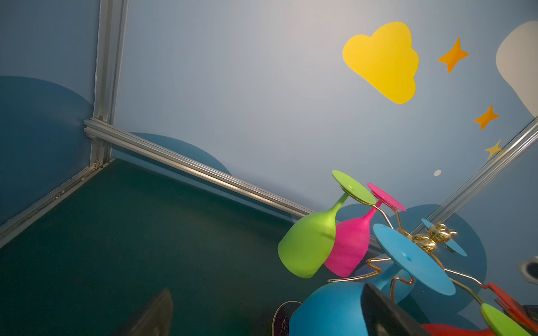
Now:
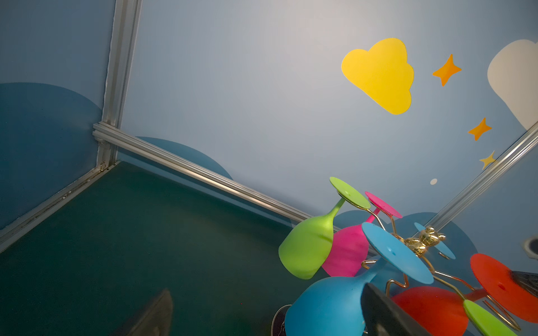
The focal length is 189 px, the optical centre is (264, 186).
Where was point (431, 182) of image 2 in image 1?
[435, 173]
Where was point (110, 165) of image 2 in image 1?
[104, 163]
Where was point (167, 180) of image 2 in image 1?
[163, 177]
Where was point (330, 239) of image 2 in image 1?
[333, 237]
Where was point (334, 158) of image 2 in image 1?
[335, 151]
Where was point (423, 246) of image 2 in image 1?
[432, 243]
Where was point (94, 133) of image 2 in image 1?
[86, 129]
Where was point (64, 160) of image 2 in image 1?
[54, 159]
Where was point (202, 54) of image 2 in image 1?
[195, 44]
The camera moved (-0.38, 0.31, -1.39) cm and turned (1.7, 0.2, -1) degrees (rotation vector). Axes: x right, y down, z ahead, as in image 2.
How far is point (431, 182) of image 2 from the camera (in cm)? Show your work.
In image 1: (435, 173)
Lens distortion: small
Without the rotation = (435, 173) rotated by (-1.7, -0.2, 1) degrees = (434, 182)
Disparity in x = 434 - 431 = 3 px, too small to triangulate
Estimated depth ≈ 69.7 cm
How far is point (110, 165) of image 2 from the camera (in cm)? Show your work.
In image 1: (104, 163)
Lens distortion: small
Without the rotation = (104, 163) rotated by (-1.7, -0.2, 1) degrees = (104, 166)
Disparity in x = 104 - 110 = -6 px, too small to triangulate
Estimated depth ≈ 50.6 cm
